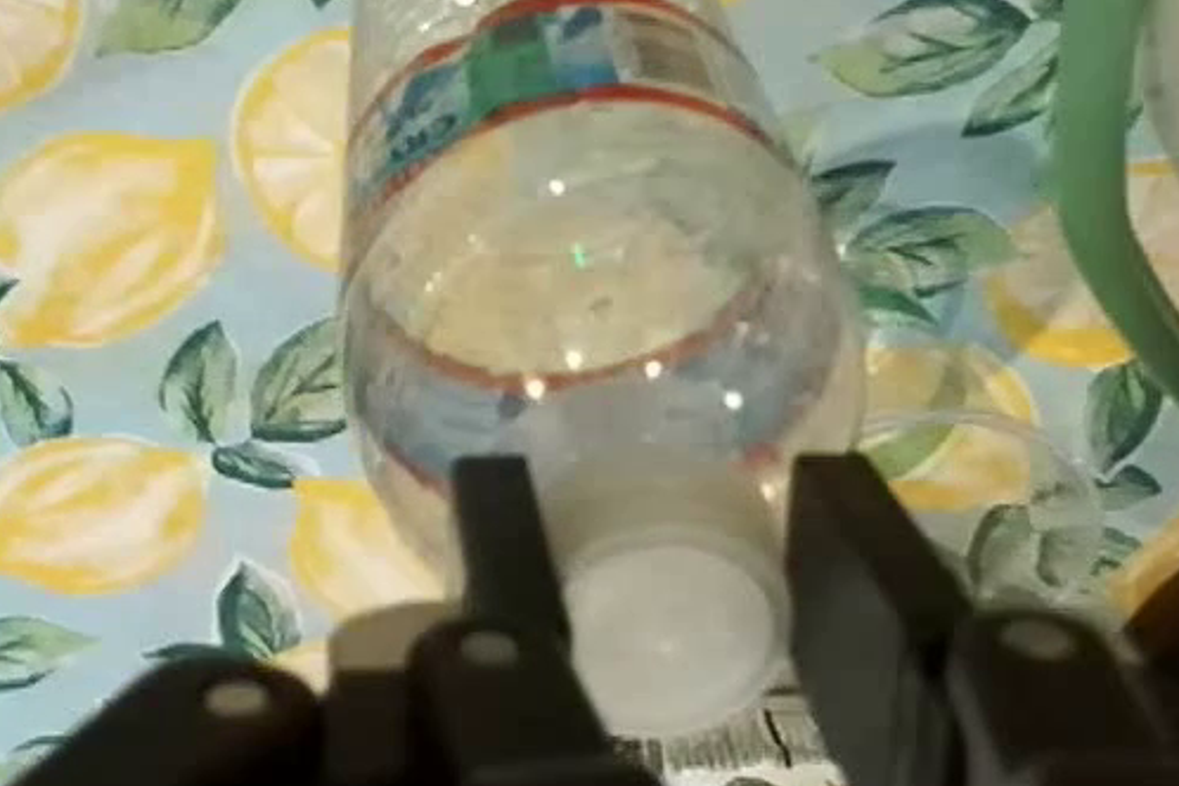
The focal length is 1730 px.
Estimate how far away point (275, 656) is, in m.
0.613
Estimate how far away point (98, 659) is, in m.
0.611
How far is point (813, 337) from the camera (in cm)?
19.4
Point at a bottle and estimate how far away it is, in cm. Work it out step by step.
Pixel: (595, 304)
Edges: (351, 391), (812, 198)
Span in the image = √((812 − 351)² + (391 − 198)²) = 500 px
True span ≈ 5.8 cm
Depth = focal length × true span ÷ span in the image = 1730 × 5.8 ÷ 500 = 20.1 cm
